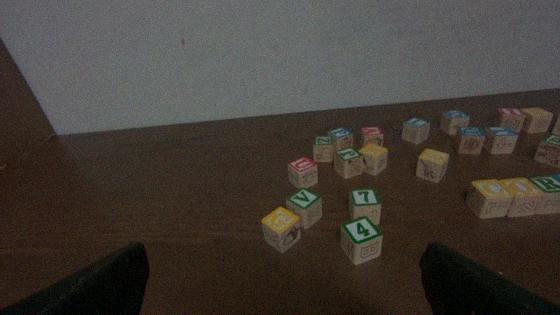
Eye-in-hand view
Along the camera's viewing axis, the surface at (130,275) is 8.6 centimetres out.
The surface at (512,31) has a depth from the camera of 53.4 centimetres.
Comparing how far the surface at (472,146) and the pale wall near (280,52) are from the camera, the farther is the pale wall near (280,52).
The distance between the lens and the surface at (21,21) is 53.1 centimetres.
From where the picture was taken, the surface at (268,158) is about 46.5 centimetres away.
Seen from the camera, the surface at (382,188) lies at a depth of 37.2 centimetres.
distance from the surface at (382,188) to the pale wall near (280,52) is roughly 33.6 centimetres
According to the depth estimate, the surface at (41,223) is 38.4 centimetres from the camera.
